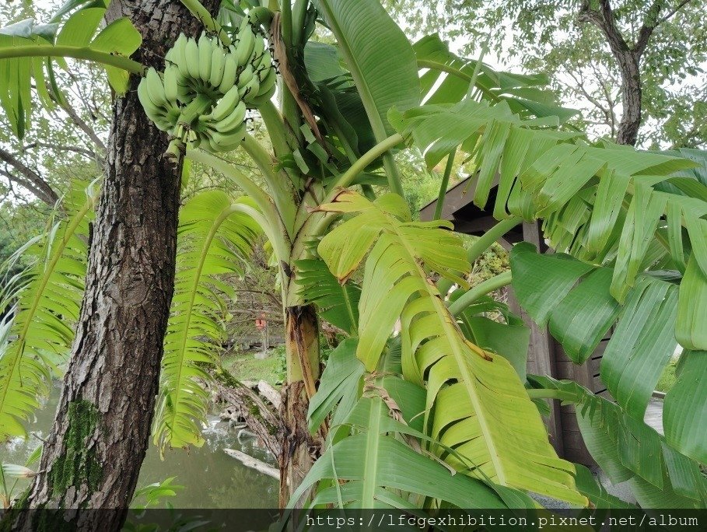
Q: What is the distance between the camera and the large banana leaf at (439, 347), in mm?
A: Its depth is about 1468 mm.
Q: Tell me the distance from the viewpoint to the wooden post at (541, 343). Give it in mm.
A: Its depth is about 4340 mm.
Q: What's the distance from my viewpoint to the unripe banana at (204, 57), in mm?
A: 1687 mm or so.
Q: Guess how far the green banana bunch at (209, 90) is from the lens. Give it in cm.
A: 172.5 cm, roughly.
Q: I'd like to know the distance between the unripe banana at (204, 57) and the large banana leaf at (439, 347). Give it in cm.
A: About 108.7 cm.
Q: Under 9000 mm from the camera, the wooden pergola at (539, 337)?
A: Yes
